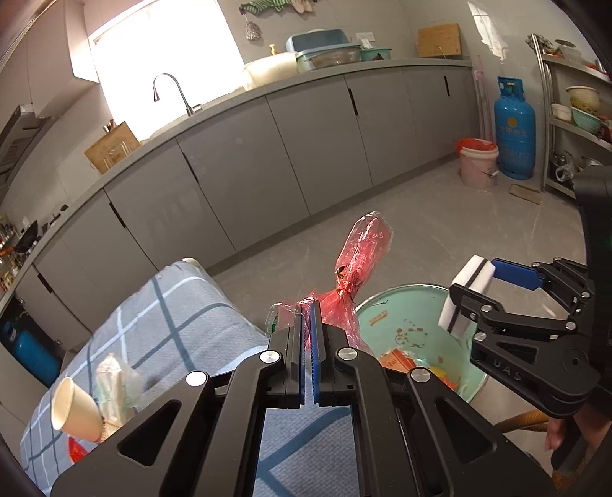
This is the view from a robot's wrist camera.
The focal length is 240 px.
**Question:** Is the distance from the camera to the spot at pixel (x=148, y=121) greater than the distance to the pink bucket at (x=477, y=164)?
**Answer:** Yes.

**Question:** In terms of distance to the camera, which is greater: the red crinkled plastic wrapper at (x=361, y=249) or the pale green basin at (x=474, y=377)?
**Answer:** The pale green basin.

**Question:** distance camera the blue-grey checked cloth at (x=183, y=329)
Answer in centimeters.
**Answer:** 27 centimeters.

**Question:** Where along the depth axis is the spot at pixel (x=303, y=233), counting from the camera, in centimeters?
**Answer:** 126 centimeters.

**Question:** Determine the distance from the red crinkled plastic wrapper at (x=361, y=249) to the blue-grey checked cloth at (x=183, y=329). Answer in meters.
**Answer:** 0.25 meters.

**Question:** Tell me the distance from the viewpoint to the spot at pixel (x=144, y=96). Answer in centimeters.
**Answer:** 101 centimeters.

